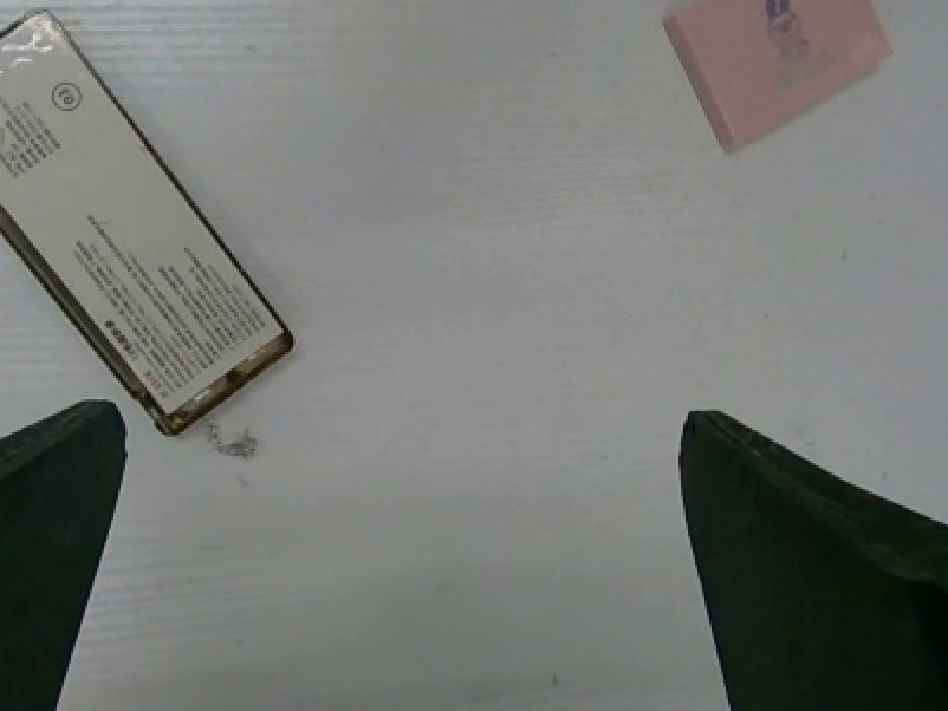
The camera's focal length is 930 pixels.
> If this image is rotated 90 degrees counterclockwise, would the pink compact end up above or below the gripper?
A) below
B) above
B) above
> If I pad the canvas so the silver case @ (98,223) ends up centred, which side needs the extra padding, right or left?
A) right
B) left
B) left
